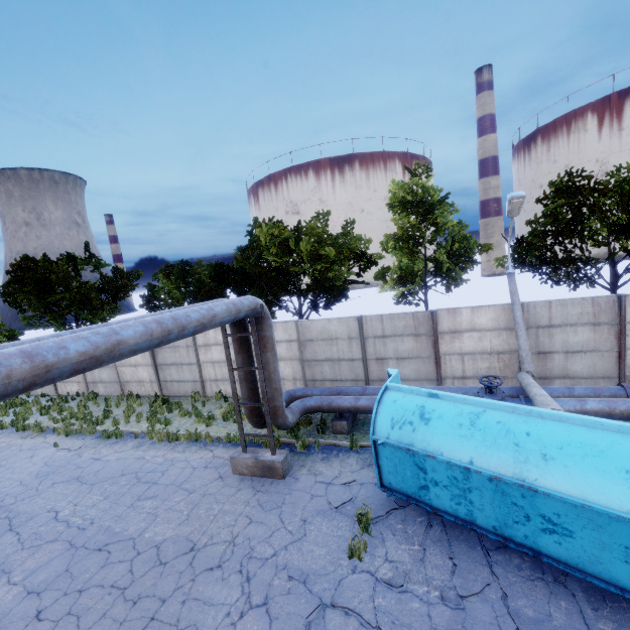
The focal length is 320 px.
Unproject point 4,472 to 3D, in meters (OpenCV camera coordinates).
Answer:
(-11.50, 5.82, 11.84)

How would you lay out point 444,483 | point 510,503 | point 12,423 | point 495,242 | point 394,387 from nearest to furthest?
point 510,503
point 444,483
point 394,387
point 12,423
point 495,242

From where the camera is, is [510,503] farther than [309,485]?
No

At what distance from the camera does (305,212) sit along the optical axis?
77.3 metres

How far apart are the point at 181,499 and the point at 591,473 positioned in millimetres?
9356

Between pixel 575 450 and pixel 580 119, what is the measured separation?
8742 centimetres

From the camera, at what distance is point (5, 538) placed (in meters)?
8.35

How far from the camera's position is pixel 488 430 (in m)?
5.94

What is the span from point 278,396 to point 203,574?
177 inches

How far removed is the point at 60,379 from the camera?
4.22 metres

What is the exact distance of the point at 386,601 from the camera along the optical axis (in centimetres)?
555

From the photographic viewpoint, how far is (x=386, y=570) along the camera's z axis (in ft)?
20.3

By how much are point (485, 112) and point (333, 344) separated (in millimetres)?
68053

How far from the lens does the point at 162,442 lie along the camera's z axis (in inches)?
496

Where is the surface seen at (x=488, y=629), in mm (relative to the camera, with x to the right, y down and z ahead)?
(2665, 4835, 4938)

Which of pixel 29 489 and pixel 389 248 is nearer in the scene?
pixel 29 489

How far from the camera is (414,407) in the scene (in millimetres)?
7082

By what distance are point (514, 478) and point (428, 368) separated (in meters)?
7.75

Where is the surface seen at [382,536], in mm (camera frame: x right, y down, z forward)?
(1456, 4789, 6941)

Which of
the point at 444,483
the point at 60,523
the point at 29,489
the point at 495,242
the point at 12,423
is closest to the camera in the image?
the point at 444,483

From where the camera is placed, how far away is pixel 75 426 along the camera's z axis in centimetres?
1493

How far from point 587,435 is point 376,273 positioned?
13.1m

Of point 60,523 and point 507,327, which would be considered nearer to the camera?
point 60,523
